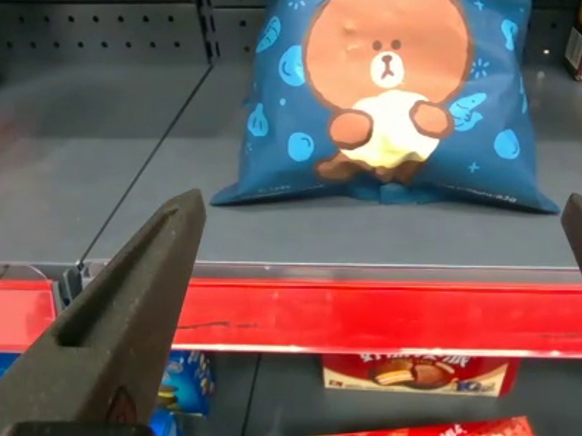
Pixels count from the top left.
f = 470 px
**is point 578,22 further away than 9.2 in from cam
Return a boolean.**
True

**Give me the depth of point 282,260. Round it. Tell me briefly.**
Estimated at 10 in.

**How far from the camera would you say point 66,388 is? Round it. Tell me briefly.**
Estimated at 3 in.

**I want to know how far point 376,117 is from the camera. Round it. Tell me briefly.**
Maybe 9 in.

